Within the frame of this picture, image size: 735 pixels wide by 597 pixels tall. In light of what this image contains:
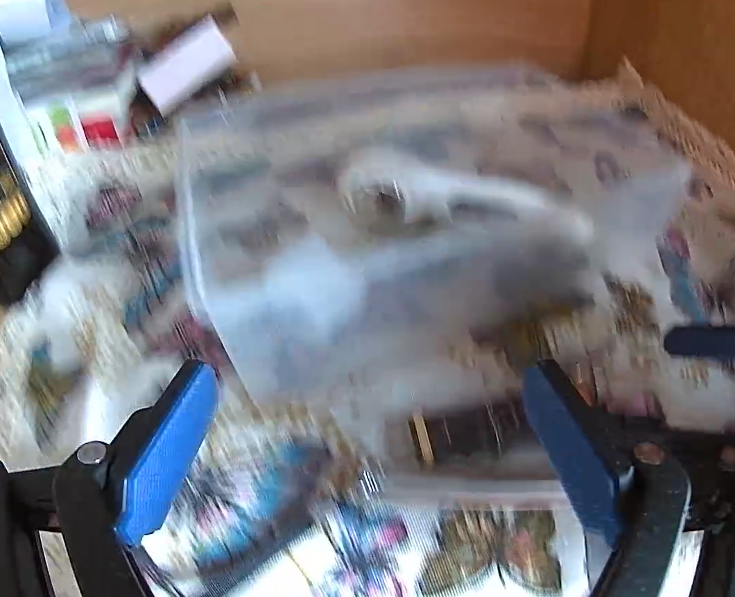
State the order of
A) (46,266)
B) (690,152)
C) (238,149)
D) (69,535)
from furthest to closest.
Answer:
(690,152)
(238,149)
(46,266)
(69,535)

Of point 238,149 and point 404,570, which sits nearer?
point 404,570

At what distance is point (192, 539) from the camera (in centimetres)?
13.4

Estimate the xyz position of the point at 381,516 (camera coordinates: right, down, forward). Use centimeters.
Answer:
(0.5, 8.3, 14.6)

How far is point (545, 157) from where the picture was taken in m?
0.32

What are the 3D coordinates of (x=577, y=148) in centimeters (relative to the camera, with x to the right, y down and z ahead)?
(18.9, -13.0, 33.1)

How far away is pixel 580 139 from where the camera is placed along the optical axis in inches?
13.41

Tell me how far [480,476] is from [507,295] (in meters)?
0.08

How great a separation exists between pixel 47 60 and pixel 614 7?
0.56 metres

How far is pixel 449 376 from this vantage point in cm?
18.5

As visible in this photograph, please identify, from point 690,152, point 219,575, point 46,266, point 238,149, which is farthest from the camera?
point 690,152

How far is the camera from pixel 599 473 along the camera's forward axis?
0.225ft

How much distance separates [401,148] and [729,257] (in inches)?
10.57

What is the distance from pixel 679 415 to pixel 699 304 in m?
0.09

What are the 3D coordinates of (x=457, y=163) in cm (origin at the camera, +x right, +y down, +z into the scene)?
(6.9, -10.2, 30.7)

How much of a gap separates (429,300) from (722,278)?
0.23 metres

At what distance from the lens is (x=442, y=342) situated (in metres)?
0.20

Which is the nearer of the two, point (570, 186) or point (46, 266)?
point (46, 266)

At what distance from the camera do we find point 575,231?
17.4 cm

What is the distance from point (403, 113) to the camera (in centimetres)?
34.1

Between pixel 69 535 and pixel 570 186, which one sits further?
pixel 570 186

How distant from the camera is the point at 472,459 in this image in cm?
15.8

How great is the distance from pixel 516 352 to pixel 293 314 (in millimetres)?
112
